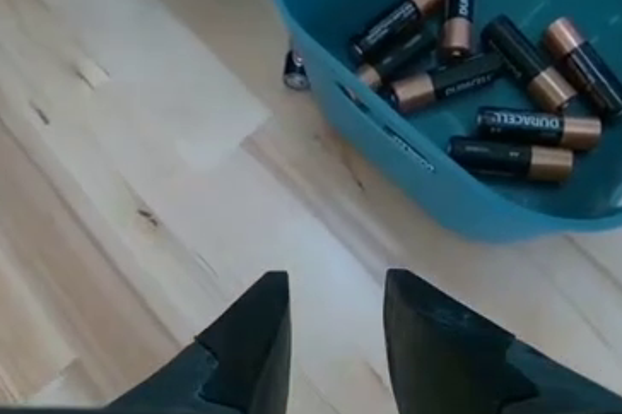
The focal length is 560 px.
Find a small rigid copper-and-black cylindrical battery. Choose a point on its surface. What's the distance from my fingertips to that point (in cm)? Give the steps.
Where the fingertips would meet: at (335, 299), depth ≈ 10.9 cm
Small rigid copper-and-black cylindrical battery: at (552, 93), depth ≈ 23.1 cm
Forward = object depth - fingertip depth = 23.1 - 10.9 = 12.2 cm
Right of the fingertips ≈ 10.3 cm
Down from the fingertips ≈ -6.5 cm
Distance = sqrt(forward^2 + right^2 + down^2) = sqrt(12.2^2 + 10.3^2 + (-6.5)^2) = 17.2 cm
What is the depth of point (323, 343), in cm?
22.1
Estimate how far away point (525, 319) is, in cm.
21.8
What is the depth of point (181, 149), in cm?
25.3
